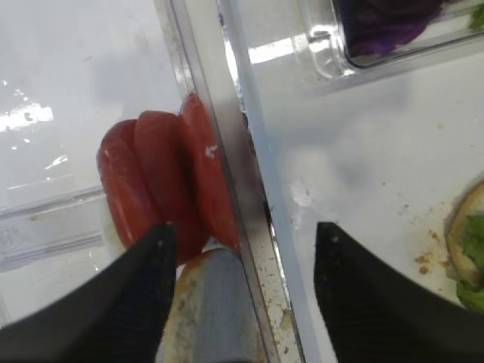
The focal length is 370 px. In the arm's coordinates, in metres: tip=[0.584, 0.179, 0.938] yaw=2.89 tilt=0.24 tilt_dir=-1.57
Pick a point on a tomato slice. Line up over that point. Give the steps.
Tomato slice: at (215, 212)
Where the gripper would land: (253, 184)
Error right in the image ≈ -0.016 m
Error up in the image ≈ -0.001 m
Image right, in the arm's axes = (cos(yaw), sin(yaw)) = (cos(2.89), sin(2.89)) = (-0.969, 0.249)
Image up, in the arm's axes = (-sin(yaw), cos(yaw)) = (-0.249, -0.969)
Move = error right · image right + error up · image up = -0.016 · (-0.969, 0.249) + (-0.001) · (-0.249, -0.969) = (0.016, -0.003) m
Target = tip + move = (0.584, 0.179) + (0.016, -0.003) = (0.600, 0.176) m
Length of the move = √(0.016² + (-0.003)²) = 0.016 m
Lined up already (within 0.02 m)? 0.016 < 0.02, so yes
